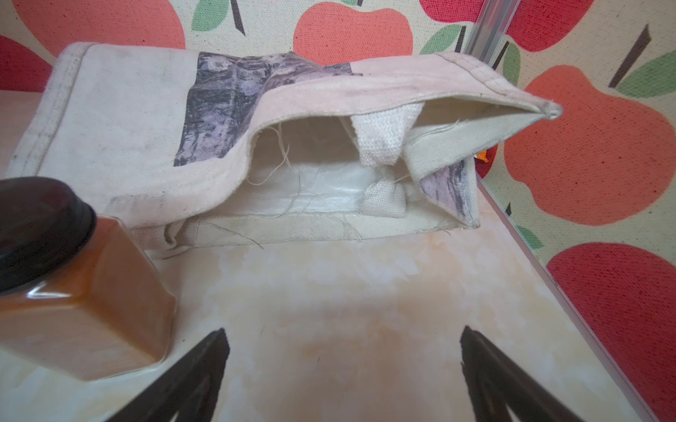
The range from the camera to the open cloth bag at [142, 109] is 21.8 cm.
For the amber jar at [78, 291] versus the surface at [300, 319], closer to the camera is the amber jar at [78, 291].
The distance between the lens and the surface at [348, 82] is 15.3 cm.
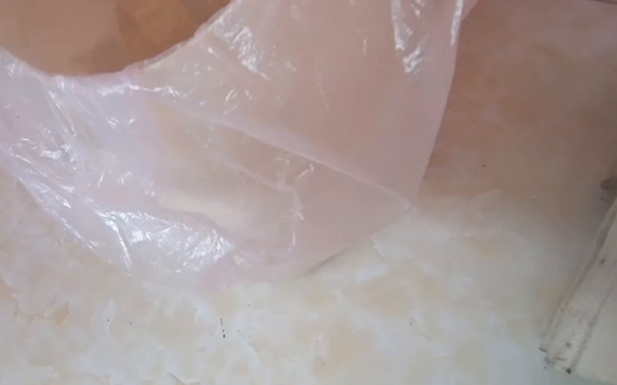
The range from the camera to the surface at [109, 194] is 15.4 cm.
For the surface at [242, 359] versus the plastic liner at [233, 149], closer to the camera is the plastic liner at [233, 149].
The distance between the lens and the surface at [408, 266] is 36.6 cm.
